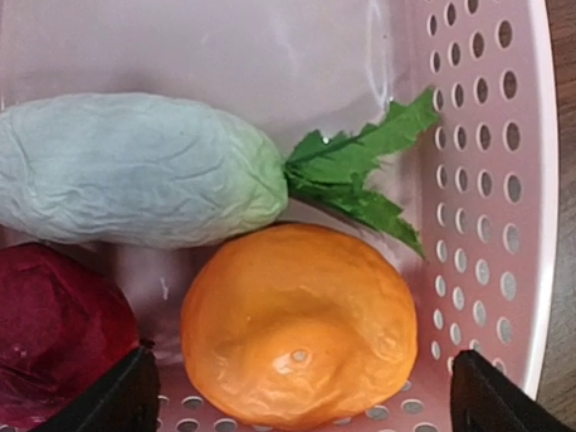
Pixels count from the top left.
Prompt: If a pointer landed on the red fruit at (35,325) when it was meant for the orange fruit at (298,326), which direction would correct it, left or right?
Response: right

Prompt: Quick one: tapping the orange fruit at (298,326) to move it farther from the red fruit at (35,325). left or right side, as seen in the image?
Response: left

